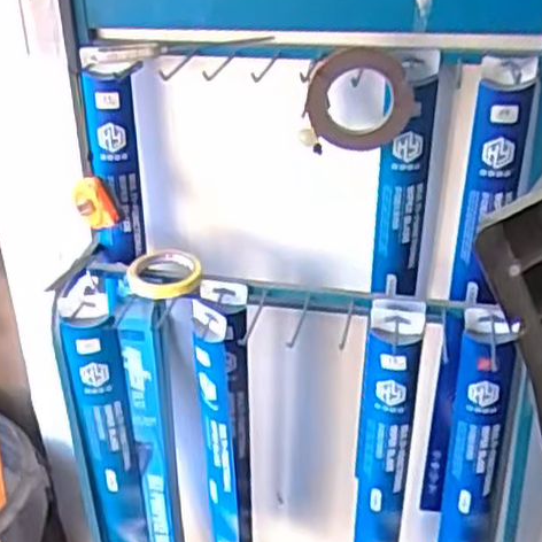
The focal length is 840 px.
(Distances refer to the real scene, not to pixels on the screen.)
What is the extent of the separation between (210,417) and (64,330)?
226 millimetres

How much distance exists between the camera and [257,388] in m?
1.37

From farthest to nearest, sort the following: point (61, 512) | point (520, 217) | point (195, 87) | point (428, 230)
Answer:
point (61, 512), point (428, 230), point (195, 87), point (520, 217)

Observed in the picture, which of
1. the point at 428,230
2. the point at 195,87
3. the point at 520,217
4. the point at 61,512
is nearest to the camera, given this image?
the point at 520,217

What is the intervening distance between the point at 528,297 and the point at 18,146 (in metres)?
0.74

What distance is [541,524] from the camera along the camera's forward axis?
142.0cm

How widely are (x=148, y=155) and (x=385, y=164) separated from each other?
32.0cm

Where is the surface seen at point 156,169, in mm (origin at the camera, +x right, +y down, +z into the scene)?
(-160, -142, 1165)

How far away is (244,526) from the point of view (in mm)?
1290

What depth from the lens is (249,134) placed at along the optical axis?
1.07m

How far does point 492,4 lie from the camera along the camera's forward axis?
3.280 feet

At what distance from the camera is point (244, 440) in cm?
121.3

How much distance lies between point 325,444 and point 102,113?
67.3cm

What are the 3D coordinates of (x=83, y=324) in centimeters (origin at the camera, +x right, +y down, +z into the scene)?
(-23.9, 6.8, 105.5)

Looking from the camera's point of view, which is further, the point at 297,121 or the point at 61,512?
the point at 61,512

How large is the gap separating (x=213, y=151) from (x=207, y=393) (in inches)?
12.52

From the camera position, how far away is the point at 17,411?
5.588 ft

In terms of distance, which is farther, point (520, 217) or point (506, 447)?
point (506, 447)

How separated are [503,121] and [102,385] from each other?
0.61 m

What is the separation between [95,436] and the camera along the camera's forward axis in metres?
1.15

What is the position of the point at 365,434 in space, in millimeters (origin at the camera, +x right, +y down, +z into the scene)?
(123, 215, 1120)

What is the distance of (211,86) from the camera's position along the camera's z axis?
1.00m

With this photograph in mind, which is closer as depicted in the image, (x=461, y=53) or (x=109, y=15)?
(x=461, y=53)
